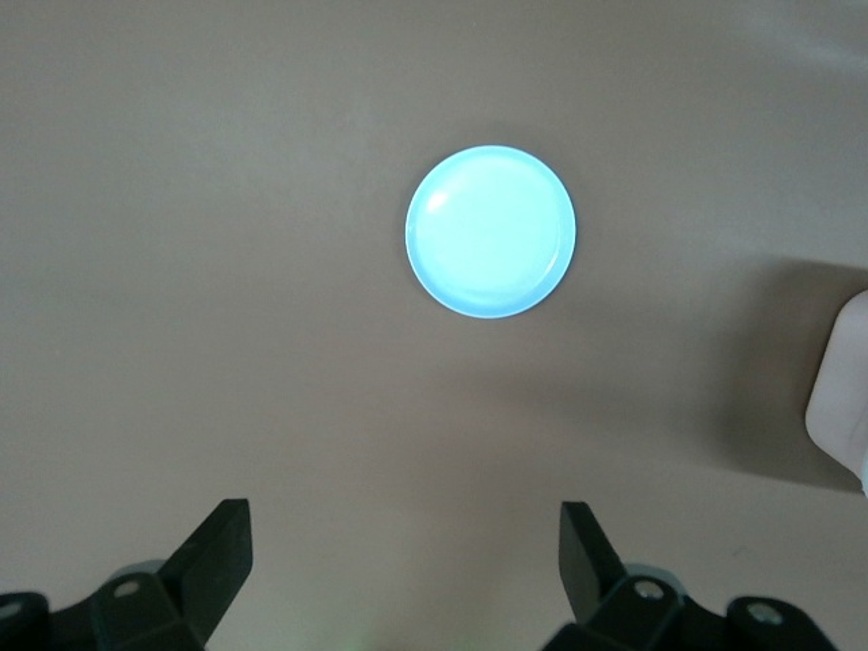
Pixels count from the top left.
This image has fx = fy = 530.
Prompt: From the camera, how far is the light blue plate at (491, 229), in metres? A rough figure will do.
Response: 0.59 m

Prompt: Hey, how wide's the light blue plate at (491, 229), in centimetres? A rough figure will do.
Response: 19 cm

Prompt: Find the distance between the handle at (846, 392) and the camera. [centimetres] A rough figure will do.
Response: 54 cm

